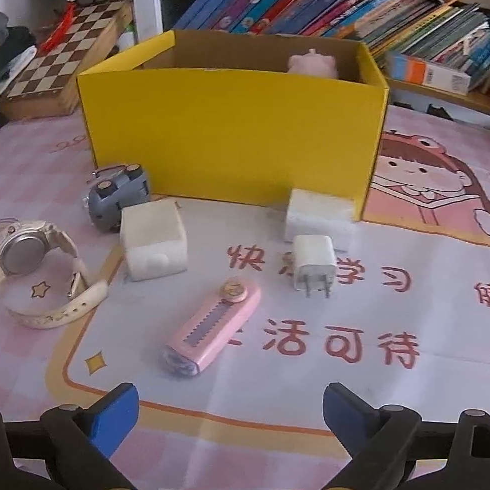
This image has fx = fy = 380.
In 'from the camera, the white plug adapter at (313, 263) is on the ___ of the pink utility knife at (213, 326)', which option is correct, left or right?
right
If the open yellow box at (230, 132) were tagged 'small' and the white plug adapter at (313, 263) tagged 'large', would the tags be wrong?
yes
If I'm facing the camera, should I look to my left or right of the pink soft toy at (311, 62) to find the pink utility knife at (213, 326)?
right
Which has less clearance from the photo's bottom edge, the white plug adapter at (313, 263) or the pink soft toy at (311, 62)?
the white plug adapter
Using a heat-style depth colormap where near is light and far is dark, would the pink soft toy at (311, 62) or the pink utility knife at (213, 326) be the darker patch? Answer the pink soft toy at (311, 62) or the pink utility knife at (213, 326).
the pink soft toy
